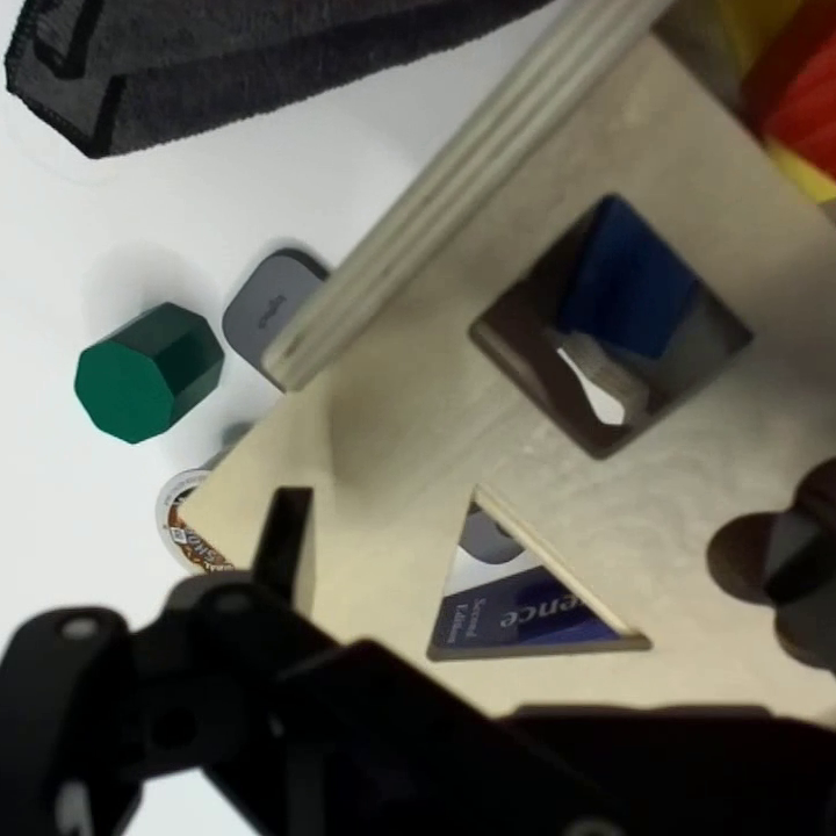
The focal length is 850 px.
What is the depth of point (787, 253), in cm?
12.9
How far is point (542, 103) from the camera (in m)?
0.121
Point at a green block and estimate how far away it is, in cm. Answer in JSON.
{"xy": [151, 369], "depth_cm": 28.8}
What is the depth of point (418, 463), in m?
0.162
